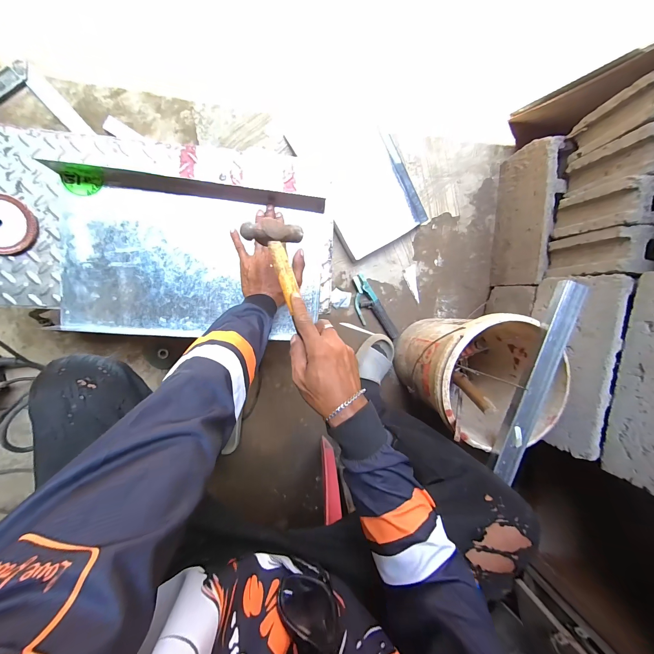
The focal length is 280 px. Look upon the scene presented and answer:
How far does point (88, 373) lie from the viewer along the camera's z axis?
1.184 ft

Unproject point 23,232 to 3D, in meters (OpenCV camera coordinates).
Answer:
(-0.516, -0.160, 0.475)

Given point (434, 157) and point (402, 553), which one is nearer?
point (402, 553)

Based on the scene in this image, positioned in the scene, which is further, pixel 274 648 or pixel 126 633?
pixel 274 648

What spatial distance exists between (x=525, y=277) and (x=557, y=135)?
366 mm

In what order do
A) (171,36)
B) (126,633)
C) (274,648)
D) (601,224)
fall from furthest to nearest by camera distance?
(171,36), (601,224), (274,648), (126,633)

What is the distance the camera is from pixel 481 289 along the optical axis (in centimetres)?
92.8

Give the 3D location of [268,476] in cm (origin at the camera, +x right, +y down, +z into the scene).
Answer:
(-18.8, 47.8, 90.0)

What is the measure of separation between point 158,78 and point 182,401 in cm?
96.8

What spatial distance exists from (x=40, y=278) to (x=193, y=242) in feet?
0.86

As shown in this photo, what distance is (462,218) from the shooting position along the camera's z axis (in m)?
0.91

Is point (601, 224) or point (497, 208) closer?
point (601, 224)

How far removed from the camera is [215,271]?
1.731ft

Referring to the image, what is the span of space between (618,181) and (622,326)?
1.010ft

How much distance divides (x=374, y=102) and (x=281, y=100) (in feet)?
0.94

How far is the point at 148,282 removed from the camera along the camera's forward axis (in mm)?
512

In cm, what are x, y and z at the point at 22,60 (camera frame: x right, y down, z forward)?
(-75.1, -65.8, 69.2)

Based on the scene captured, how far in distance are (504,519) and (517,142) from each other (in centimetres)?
106.8

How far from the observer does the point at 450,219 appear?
0.91 m

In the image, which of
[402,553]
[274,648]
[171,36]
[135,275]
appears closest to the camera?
[274,648]

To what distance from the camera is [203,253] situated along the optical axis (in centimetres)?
52.2

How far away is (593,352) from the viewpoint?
1.957ft

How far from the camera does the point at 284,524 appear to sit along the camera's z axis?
878 millimetres
